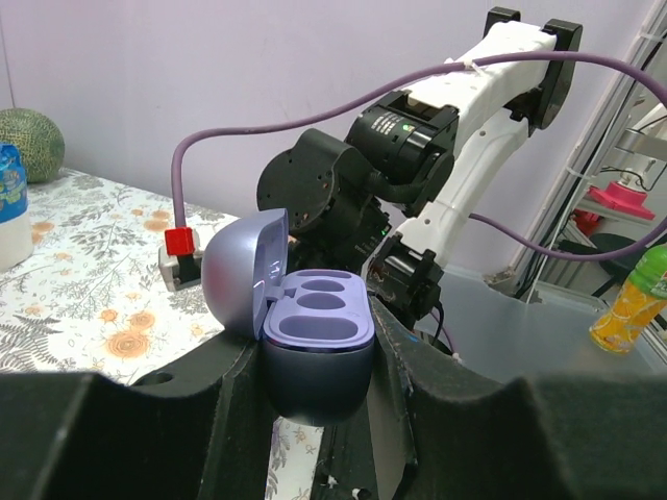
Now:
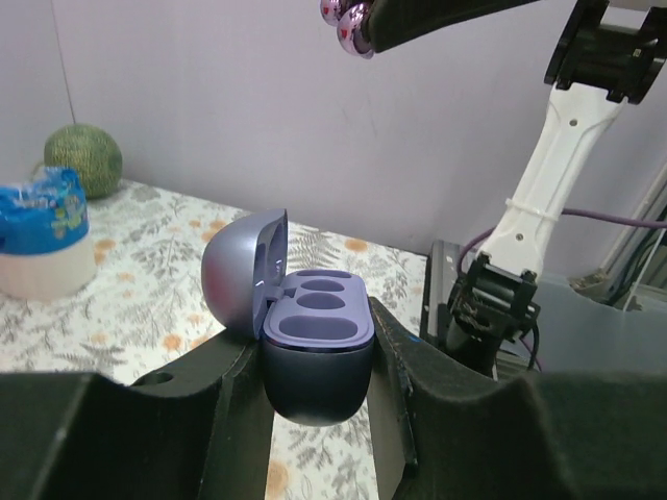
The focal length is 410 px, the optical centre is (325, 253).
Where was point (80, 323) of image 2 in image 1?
[14, 296]
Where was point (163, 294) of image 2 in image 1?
[102, 273]
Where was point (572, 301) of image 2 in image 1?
[486, 294]
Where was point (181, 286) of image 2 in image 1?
[121, 267]
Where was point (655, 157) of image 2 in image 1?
[549, 170]
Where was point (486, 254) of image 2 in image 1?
[399, 234]
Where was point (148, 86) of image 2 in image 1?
[95, 78]
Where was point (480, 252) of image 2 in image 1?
[395, 232]
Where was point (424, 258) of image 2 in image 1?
hidden
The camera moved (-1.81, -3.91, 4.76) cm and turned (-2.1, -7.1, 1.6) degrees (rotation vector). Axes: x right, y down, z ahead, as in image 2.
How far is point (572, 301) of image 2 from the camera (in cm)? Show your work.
Match in image 1: (486, 294)
Lens distortion: small
Corrected for the turn = (486, 294) rotated by (2.1, 7.1, -1.6) degrees = (548, 275)
Disparity in y = 275 - 301 = -26 px
Pixels from centre = 275 - 253 = 22 px
Depth = (focal length × move down - pixels from centre × move ahead) / disparity = (410 × (-3.91) - 22 × 4.76) / (-26) = (-1603.1 - 104.72) / (-26) = -1707.82 / (-26) = 65.7 cm
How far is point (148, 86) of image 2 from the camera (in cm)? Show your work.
Match in image 1: (95, 78)
Lens distortion: small
Corrected for the turn = (95, 78) rotated by (2.1, 7.1, -1.6) degrees = (150, 77)
Disparity in y = 77 - 86 = -9 px, too small to triangulate
Depth by eye ≈ 73.5 cm
